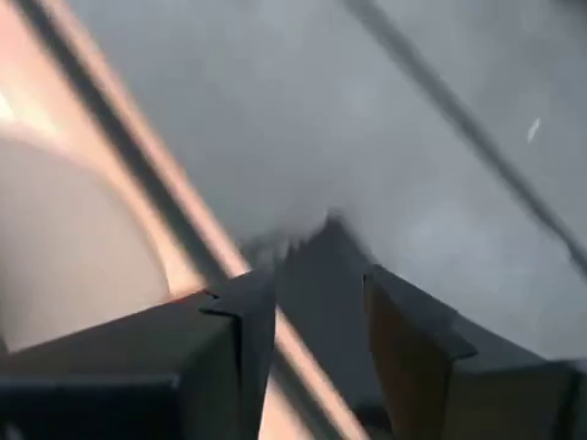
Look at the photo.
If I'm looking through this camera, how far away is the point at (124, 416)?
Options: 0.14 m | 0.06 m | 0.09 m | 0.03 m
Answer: 0.03 m
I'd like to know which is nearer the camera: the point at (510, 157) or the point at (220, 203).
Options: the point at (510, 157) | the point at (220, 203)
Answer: the point at (220, 203)
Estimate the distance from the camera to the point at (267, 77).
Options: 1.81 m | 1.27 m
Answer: 1.27 m
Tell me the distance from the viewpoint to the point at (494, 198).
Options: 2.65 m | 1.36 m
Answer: 1.36 m
